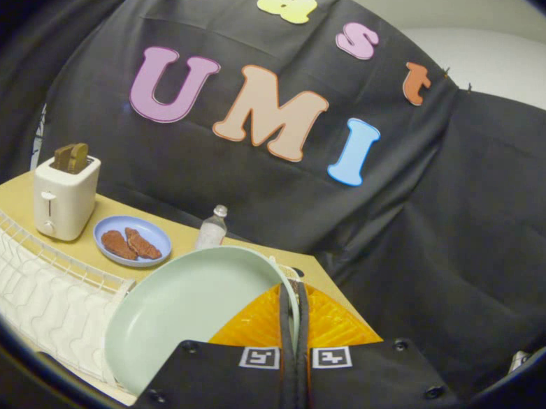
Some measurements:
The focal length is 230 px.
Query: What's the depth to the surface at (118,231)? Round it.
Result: approx. 51 cm
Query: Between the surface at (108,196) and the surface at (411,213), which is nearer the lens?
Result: the surface at (108,196)
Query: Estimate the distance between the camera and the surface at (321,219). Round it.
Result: approx. 92 cm
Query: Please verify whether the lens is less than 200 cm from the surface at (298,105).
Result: yes
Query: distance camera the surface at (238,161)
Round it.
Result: approx. 80 cm
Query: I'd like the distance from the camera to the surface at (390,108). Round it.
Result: approx. 84 cm
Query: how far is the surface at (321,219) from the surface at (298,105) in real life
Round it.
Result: approx. 52 cm
